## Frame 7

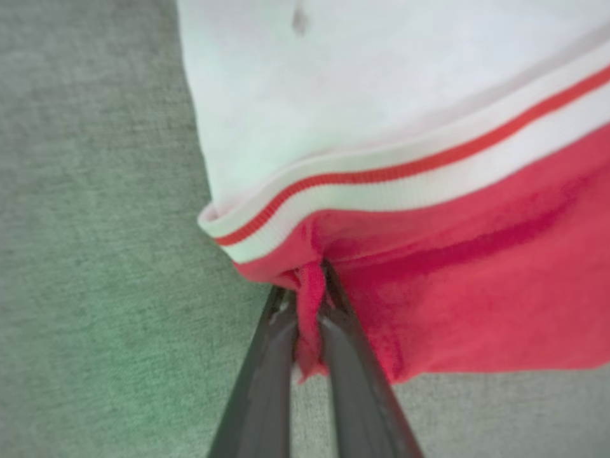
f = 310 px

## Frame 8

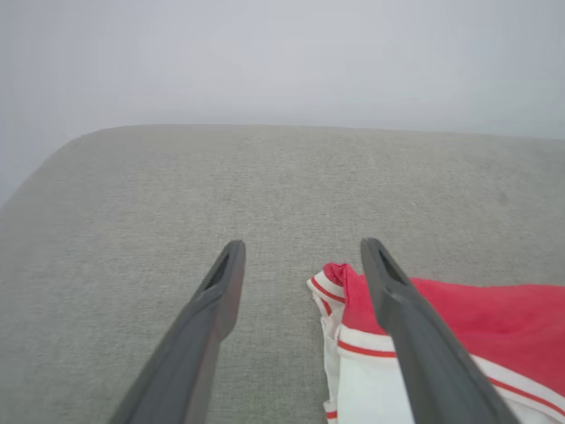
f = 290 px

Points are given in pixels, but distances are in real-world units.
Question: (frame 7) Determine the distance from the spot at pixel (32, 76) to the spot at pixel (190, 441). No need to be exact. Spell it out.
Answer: five inches

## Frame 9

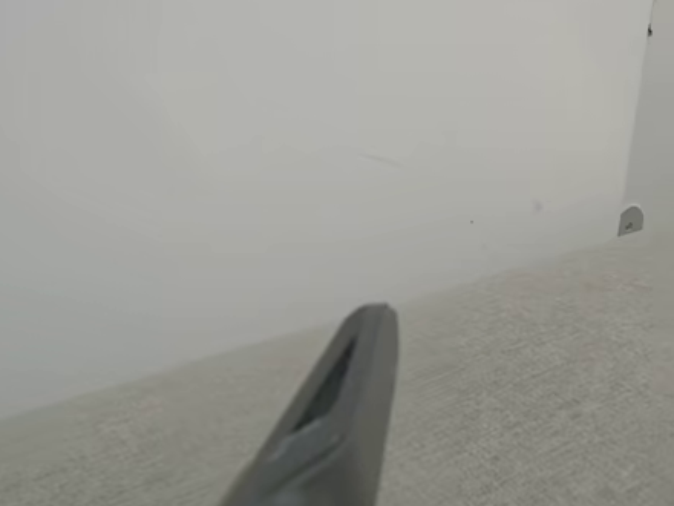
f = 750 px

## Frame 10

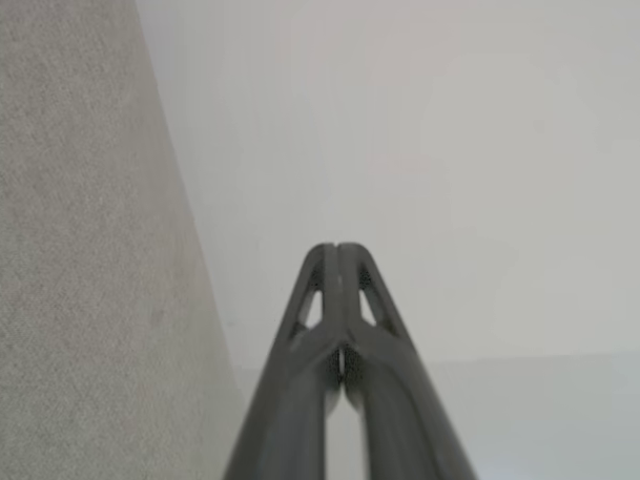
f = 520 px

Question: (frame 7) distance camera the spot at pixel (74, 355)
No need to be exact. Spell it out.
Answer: four inches

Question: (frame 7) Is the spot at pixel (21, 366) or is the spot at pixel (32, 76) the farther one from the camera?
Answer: the spot at pixel (21, 366)

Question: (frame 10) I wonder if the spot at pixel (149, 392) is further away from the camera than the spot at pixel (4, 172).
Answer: yes

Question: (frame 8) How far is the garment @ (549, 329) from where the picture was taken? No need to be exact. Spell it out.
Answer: seven inches

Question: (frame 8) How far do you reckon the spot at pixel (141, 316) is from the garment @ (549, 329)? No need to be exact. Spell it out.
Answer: eleven inches

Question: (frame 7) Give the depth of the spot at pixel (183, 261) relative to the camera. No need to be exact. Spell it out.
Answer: three inches

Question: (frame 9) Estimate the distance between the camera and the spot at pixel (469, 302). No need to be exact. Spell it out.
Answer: thirteen inches

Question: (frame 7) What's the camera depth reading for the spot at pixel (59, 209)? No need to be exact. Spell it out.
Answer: three inches

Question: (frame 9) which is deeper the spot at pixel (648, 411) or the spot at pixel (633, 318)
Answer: the spot at pixel (633, 318)

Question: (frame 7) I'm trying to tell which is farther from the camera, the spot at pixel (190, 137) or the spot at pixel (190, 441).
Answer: the spot at pixel (190, 441)

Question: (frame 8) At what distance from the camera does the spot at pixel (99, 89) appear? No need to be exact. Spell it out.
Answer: twenty-one inches

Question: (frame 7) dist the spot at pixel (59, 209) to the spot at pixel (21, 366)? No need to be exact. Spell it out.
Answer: two inches

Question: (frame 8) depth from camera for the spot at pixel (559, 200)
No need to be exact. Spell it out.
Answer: eleven inches

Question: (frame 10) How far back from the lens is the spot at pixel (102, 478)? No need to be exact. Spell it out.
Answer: eleven inches

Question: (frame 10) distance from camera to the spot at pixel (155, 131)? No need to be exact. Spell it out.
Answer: fifteen inches

